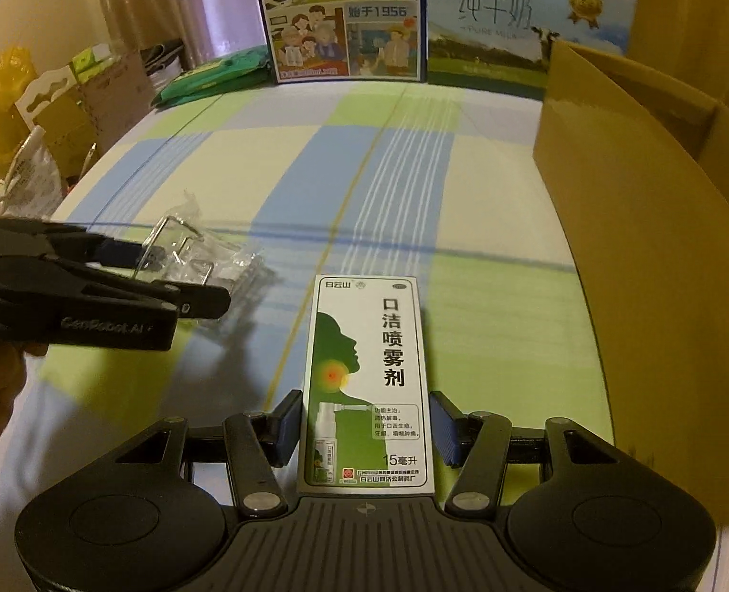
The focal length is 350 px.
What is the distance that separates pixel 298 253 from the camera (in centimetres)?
25.4

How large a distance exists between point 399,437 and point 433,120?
0.35m

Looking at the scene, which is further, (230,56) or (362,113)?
(230,56)

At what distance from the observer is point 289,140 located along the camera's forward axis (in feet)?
1.16

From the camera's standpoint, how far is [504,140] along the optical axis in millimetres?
332

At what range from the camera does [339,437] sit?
4.83 inches

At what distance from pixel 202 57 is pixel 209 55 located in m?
0.03

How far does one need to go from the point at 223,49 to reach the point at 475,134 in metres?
1.43

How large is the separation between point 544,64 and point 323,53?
11.80 inches

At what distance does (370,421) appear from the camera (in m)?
0.13

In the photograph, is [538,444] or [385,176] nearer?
[538,444]

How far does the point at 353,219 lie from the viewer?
27.0 centimetres

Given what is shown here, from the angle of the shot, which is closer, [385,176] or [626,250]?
[626,250]

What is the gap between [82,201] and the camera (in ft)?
1.14

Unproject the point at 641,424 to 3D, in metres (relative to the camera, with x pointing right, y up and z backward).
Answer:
(0.137, -0.061, -0.129)

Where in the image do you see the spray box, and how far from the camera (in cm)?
[367, 389], 13.5 cm

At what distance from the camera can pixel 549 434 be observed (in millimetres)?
77

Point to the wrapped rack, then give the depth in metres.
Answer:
(195, 260), 0.206 metres

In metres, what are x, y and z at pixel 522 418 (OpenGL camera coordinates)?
(0.084, -0.064, -0.170)
